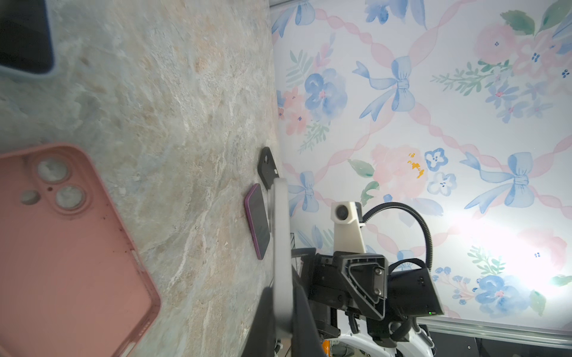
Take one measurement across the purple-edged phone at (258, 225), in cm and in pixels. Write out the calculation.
Real size ≈ 14.7 cm
Endpoints: (251, 188), (264, 254)
Apparent size = √((264 − 251)² + (254 − 188)²) = 67 px
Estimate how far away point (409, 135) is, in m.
0.596
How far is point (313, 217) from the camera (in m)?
0.731
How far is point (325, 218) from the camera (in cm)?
71.9
